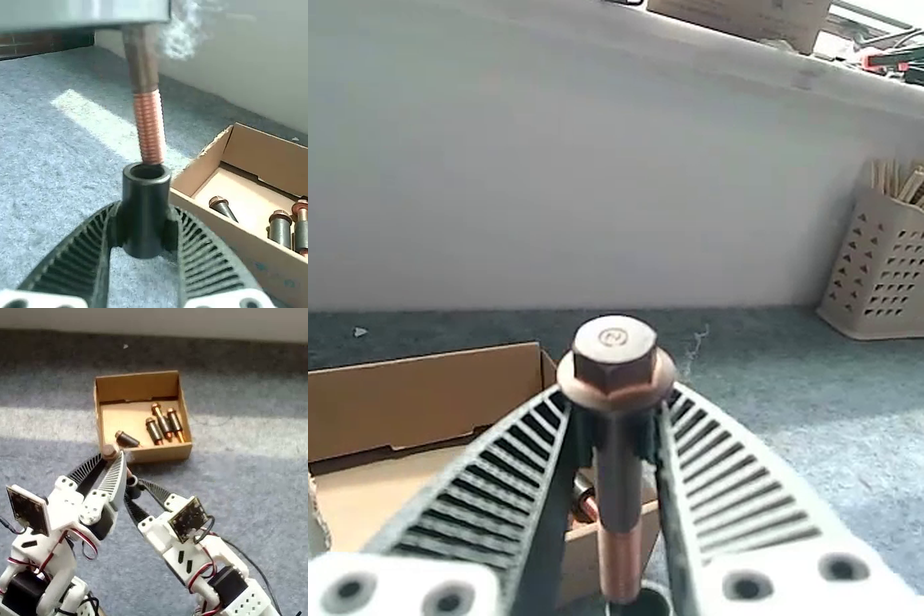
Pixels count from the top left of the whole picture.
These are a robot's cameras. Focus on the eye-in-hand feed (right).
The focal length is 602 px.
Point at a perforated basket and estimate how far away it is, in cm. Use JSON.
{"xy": [900, 249], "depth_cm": 63.5}
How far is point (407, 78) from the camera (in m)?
0.422
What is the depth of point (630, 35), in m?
0.451
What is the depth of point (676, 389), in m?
0.123
